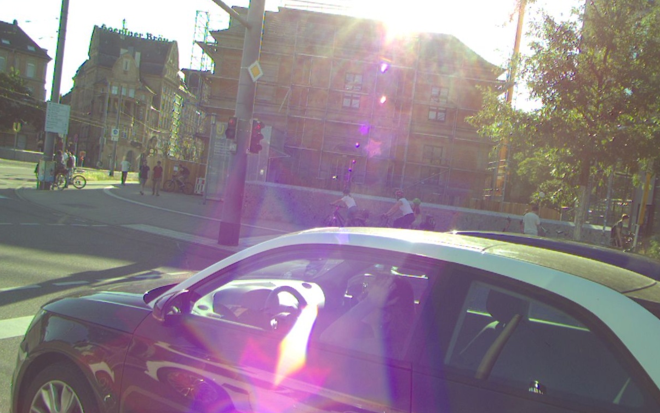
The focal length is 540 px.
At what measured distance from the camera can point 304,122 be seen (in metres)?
37.8

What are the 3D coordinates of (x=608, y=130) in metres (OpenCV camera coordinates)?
(5.27, -1.39, 10.11)

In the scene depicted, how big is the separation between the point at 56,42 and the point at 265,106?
15.9 m

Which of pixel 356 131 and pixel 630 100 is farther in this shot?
pixel 356 131

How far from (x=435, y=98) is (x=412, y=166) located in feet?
15.7

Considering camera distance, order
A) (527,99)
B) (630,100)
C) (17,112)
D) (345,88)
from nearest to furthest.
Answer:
(630,100) → (527,99) → (345,88) → (17,112)

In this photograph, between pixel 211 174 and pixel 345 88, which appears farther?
pixel 345 88

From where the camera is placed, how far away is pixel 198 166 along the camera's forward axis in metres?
34.6

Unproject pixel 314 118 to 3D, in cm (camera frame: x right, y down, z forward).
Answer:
(-102, -570, 3630)

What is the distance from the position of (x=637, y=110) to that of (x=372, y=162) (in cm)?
2872

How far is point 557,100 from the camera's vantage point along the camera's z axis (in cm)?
916

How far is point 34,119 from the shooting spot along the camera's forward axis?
7632cm

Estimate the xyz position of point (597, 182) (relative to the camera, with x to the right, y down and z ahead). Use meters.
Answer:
(5.09, -0.43, 10.19)

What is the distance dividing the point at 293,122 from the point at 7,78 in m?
55.4

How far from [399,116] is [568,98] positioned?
29395 mm

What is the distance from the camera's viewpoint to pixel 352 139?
120 feet

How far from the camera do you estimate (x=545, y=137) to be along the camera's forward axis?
32.1ft

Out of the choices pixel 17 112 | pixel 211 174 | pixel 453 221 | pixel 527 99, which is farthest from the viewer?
pixel 17 112

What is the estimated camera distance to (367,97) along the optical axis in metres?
37.3

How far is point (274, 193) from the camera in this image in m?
21.2

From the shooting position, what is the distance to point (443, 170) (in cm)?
3799

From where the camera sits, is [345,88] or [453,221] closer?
[453,221]

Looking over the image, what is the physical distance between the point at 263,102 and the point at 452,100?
13.3m
